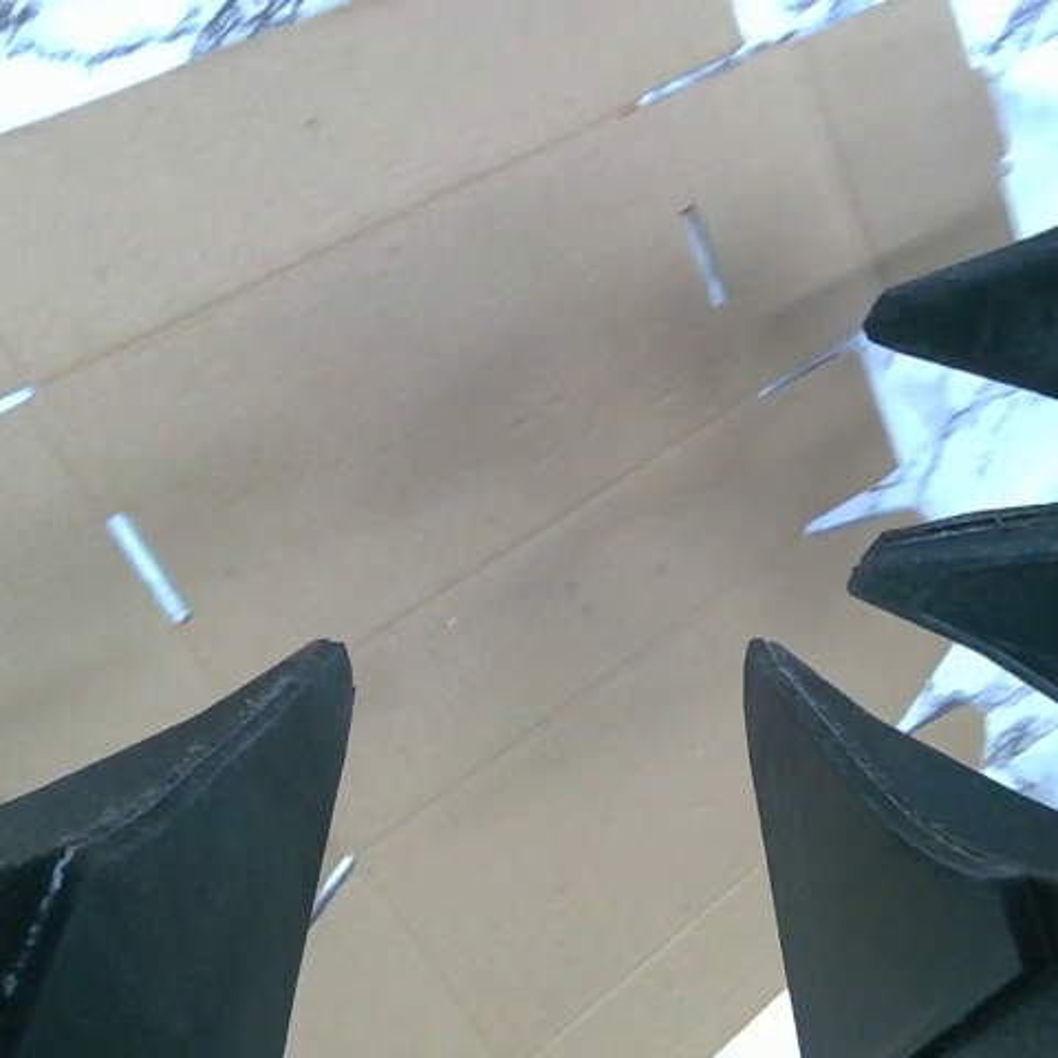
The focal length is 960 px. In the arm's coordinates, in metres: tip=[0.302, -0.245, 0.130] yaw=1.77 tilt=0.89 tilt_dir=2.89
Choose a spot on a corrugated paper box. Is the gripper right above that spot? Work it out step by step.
Corrugated paper box: pixel (325, 274)
Going straight down, the gripper lands at: (353, 577)
Error right in the image ≈ -0.006 m
Error up in the image ≈ 0.076 m
Image right, in the arm's axes = (cos(yaw), sin(yaw)) = (cos(1.77), sin(1.77)) = (-0.198, 0.980)
Image up, in the arm's axes = (-sin(yaw), cos(yaw)) = (-0.980, -0.198)
Move = error right * image right + error up * image up = -0.006 * (-0.198, 0.980) + 0.076 * (-0.980, -0.198) = (-0.073, -0.021) m
New position = tip + move = (0.302, -0.245) + (-0.073, -0.021) = (0.229, -0.266) m
Length of the move = sqrt((-0.073)^2 + (-0.021)^2) = 0.076 m
Lined up (within 0.02 m)? 0.076 >= 0.02, so no
